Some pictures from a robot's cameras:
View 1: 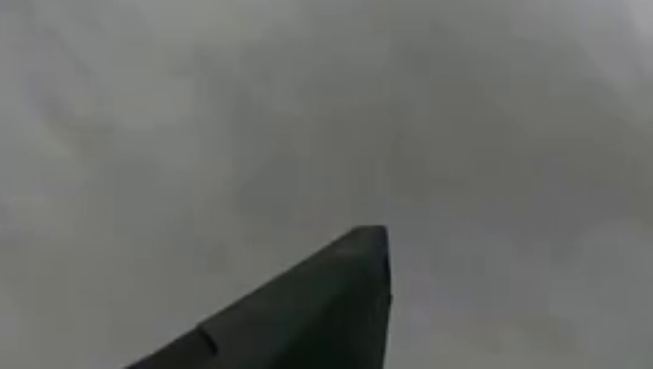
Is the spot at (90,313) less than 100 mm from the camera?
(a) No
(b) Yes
a
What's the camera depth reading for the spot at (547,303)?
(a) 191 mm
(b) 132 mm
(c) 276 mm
b
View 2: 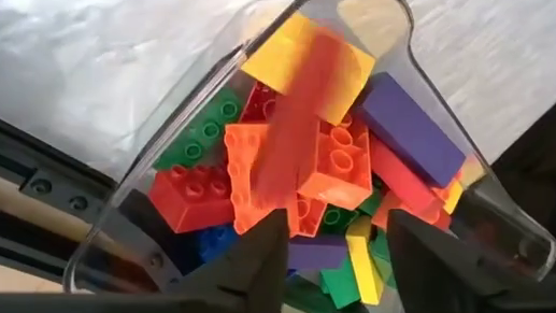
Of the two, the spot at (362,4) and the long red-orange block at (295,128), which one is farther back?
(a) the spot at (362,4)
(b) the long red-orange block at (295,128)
a
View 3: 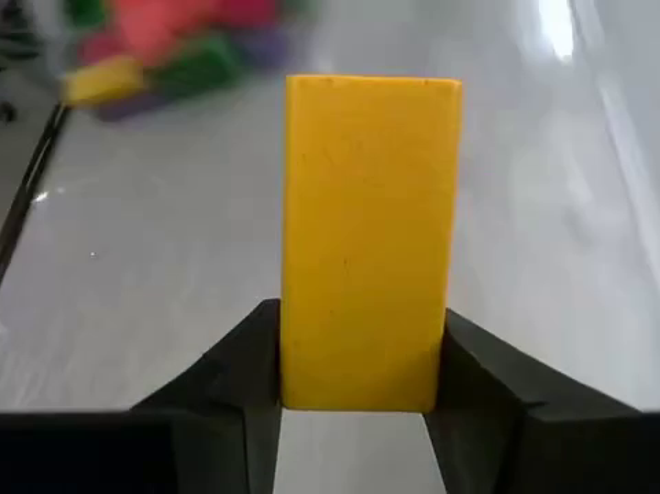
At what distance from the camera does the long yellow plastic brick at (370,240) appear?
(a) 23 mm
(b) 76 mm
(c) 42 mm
b
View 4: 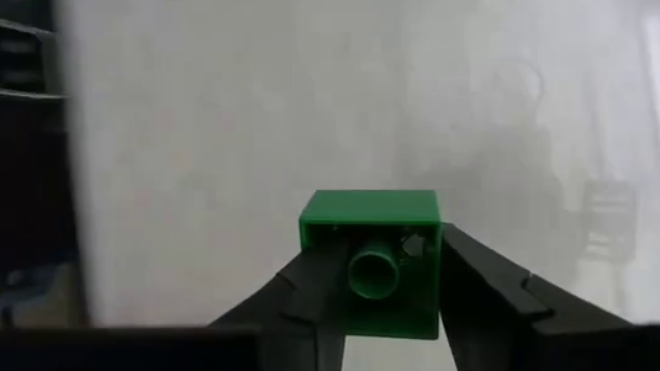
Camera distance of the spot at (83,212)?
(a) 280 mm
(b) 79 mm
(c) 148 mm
a
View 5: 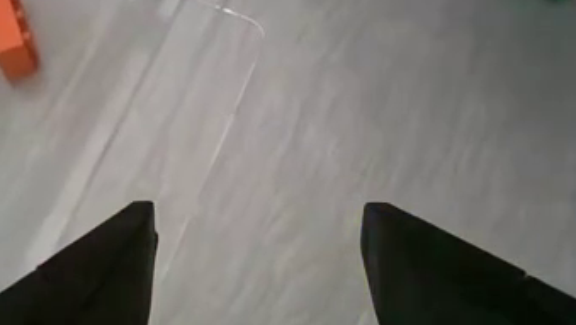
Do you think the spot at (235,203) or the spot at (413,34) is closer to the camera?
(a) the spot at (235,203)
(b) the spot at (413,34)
a
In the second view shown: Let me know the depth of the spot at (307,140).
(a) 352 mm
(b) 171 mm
b
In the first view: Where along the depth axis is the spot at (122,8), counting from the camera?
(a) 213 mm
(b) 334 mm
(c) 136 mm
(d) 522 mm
c
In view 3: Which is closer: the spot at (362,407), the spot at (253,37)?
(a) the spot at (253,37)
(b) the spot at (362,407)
b
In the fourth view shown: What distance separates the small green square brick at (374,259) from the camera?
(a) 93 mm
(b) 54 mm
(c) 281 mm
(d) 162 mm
a
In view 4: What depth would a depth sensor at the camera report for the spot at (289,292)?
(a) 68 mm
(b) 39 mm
a
